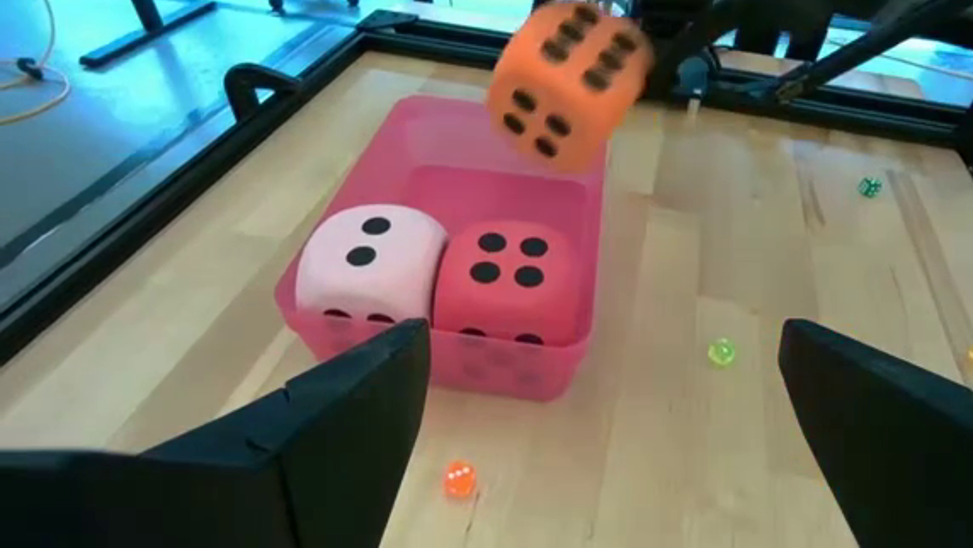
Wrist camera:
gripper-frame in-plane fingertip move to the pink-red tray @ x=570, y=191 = Right 8 mm, down 68 mm
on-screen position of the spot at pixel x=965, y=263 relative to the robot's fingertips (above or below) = Above
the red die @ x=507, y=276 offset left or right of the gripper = Left 35 mm
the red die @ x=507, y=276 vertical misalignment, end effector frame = Down 68 mm
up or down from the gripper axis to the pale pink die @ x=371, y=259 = Down
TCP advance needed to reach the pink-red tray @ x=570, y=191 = 391 mm
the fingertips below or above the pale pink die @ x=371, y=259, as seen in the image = Below
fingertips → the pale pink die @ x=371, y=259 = 234 mm
